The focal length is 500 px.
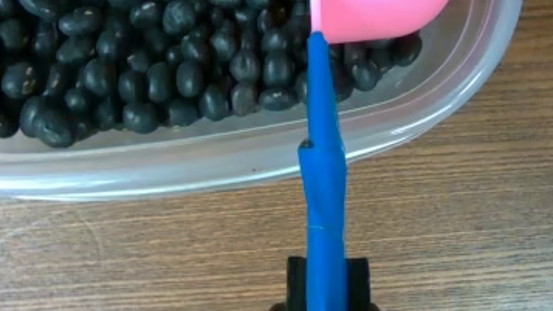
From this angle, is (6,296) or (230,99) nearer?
(230,99)

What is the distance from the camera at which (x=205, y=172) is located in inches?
4.77

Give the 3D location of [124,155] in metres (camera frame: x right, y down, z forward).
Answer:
(-0.035, 0.000, 0.122)

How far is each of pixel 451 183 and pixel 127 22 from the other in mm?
129

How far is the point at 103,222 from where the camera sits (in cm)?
19.6

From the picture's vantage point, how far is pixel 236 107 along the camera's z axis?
140 mm

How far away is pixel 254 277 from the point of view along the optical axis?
19.8cm

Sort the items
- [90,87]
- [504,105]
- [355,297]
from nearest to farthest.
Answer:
[355,297] → [90,87] → [504,105]

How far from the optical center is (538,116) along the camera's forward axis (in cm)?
18.7

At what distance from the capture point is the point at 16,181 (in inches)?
4.69

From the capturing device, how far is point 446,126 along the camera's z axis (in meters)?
0.19

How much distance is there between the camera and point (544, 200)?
191mm

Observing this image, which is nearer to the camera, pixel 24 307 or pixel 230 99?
pixel 230 99

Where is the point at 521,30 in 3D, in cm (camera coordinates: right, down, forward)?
(9.4, -4.8, 18.3)

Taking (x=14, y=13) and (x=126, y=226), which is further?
(x=126, y=226)

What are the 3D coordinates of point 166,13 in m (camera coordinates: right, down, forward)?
(-0.029, -0.038, 0.137)

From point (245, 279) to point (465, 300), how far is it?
89mm

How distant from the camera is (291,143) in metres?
0.12

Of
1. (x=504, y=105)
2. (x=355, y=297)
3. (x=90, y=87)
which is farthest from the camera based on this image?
(x=504, y=105)

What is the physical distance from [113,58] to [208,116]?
1.11 inches

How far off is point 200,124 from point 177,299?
0.09m

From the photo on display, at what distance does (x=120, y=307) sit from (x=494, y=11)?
168 millimetres
